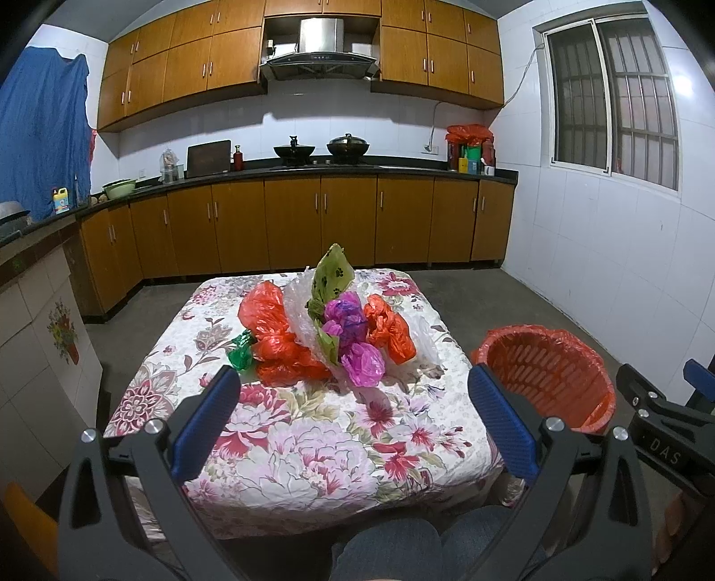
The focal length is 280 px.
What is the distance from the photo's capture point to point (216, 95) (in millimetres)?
1565

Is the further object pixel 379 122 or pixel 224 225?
pixel 379 122

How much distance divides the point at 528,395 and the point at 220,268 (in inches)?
76.62

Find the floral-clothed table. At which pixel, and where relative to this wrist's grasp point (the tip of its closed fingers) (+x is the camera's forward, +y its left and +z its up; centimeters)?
(313, 465), offset (11.9, 4.5, -15.1)

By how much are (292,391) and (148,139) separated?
279.3 cm

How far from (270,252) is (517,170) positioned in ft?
6.677

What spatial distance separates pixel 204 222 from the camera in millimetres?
1662

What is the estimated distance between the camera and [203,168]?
1.903 m

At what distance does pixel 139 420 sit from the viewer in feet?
0.847

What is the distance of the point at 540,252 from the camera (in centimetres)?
168.4

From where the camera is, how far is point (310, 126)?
196.9 centimetres

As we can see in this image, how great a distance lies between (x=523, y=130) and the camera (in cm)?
159.5

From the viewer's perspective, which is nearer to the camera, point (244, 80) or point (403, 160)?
point (244, 80)

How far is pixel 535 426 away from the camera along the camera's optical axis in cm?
6.7

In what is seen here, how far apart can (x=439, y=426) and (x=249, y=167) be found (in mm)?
2342

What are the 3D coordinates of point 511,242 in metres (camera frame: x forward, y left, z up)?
(2.008, -1.305, 0.411)

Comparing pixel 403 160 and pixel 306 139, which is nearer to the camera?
pixel 306 139

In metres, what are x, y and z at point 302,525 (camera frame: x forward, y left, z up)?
(0.218, 0.059, -0.259)
